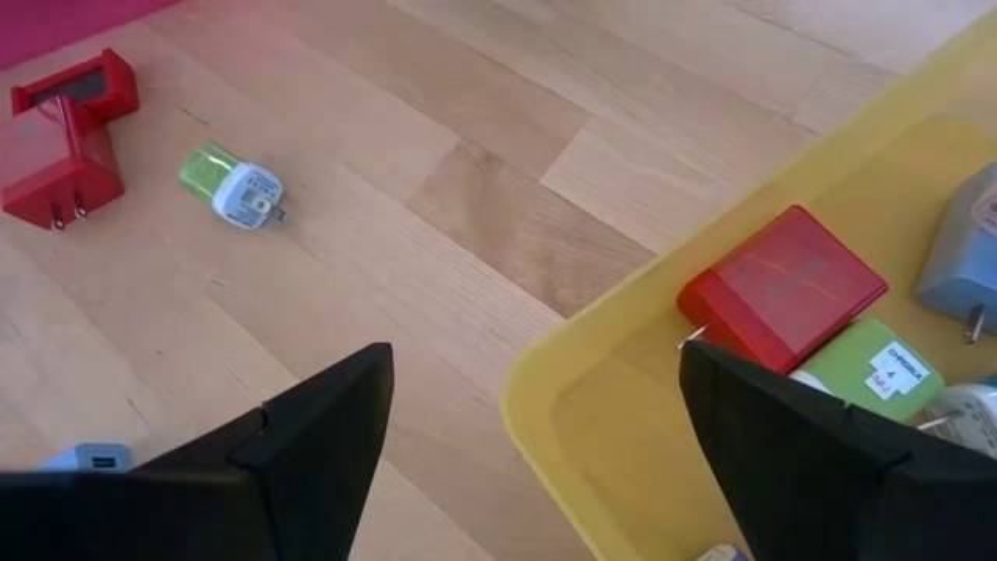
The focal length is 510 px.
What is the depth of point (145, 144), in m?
0.28
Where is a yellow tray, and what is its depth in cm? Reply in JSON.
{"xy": [600, 429], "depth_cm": 20.2}
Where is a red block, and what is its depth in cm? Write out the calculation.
Position in the image: (781, 295)
Endpoints: (740, 245), (822, 343)
Apparent size = √((822 - 740)² + (343 - 245)²) = 128 px
True size ≈ 4.4 cm
Distance from the camera = focal length · true size / apparent size = 510 · 4.4 / 128 = 17.5 cm
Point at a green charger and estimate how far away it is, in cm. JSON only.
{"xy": [866, 368], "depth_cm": 16.6}
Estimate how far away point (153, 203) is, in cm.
27.0
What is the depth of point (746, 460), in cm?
8.3
